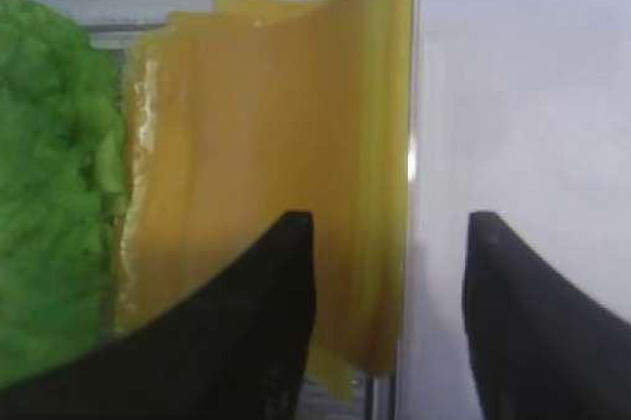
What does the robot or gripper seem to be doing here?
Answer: It seems to be reaching for food, perhaps to make a sandwich or burger.
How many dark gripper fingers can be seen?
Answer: There are two dark gripper fingers.
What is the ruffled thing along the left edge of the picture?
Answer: Green lettuce
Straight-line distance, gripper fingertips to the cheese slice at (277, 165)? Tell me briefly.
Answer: Looks like 5 cm.
